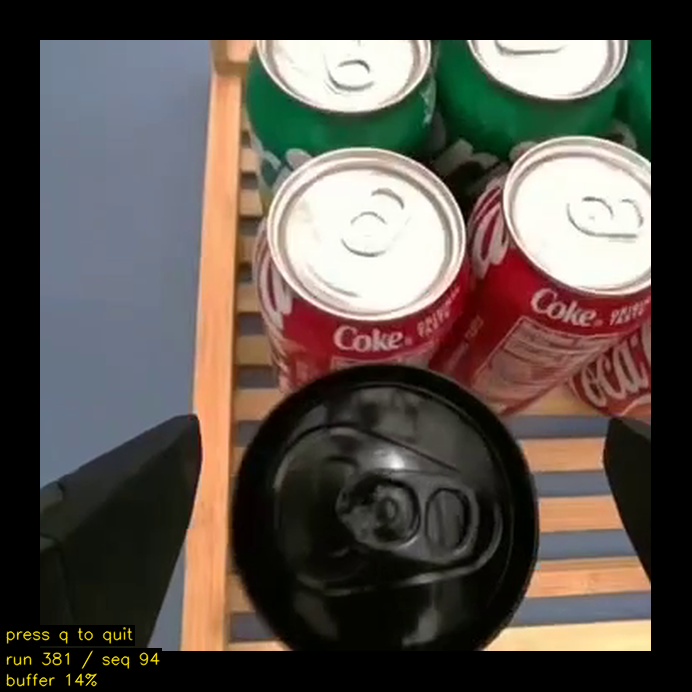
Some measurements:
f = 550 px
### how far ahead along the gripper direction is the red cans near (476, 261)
Something like 2.8 inches.

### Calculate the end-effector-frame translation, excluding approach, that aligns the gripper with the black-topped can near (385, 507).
Correction is 0.2 inches to the left and 0.3 inches down.

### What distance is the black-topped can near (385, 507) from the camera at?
Roughly 4.0 inches from the viewpoint.

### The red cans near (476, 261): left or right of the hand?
Easy: right.

